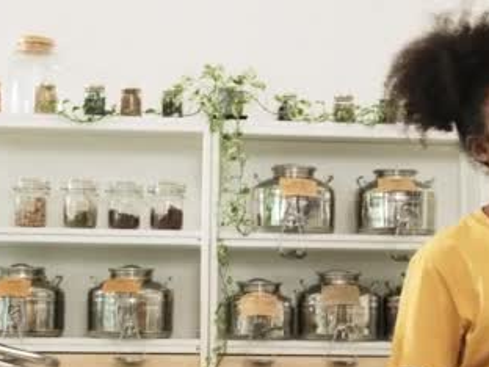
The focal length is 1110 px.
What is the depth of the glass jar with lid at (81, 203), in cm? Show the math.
Edge pixels: (79, 179), (79, 228)
True span ≈ 15.5 cm
Span in pixels = 228 - 179 = 49 px
Distance = focal length · true span / span in pixels = 1110 · 15.5 / 49 = 351.1 cm
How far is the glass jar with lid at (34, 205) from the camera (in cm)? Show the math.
Edge pixels: (31, 177), (31, 227)
True span ≈ 15.6 cm
Span in pixels = 227 - 177 = 50 px
Distance = focal length · true span / span in pixels = 1110 · 15.6 / 50 = 346.3 cm
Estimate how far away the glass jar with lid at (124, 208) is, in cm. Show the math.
Edge pixels: (124, 180), (124, 229)
True span ≈ 15.5 cm
Span in pixels = 229 - 180 = 49 px
Distance = focal length · true span / span in pixels = 1110 · 15.5 / 49 = 351.1 cm
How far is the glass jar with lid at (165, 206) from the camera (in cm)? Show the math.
Edge pixels: (167, 181), (167, 230)
True span ≈ 15.6 cm
Span in pixels = 230 - 181 = 49 px
Distance = focal length · true span / span in pixels = 1110 · 15.6 / 49 = 353.4 cm
